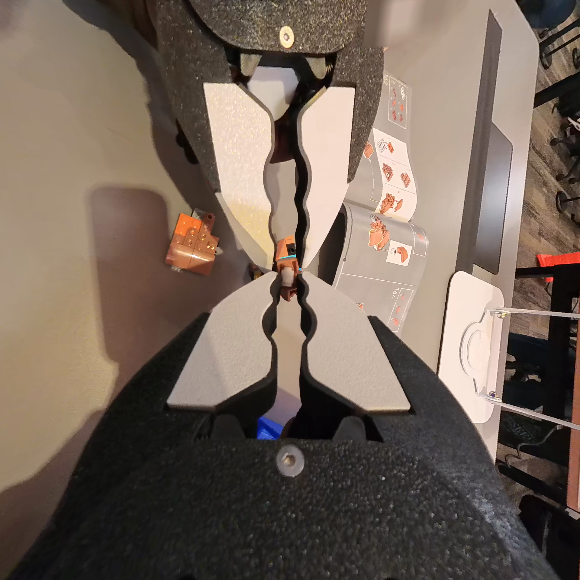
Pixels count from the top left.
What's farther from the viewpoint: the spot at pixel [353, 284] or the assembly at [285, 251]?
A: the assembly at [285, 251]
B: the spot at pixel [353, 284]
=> B
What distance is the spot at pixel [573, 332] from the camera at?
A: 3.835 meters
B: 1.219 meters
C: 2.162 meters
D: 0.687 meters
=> B
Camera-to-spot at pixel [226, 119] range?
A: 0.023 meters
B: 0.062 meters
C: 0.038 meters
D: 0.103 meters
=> D
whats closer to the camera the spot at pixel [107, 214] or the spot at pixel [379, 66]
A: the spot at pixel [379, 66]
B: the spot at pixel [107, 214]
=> A
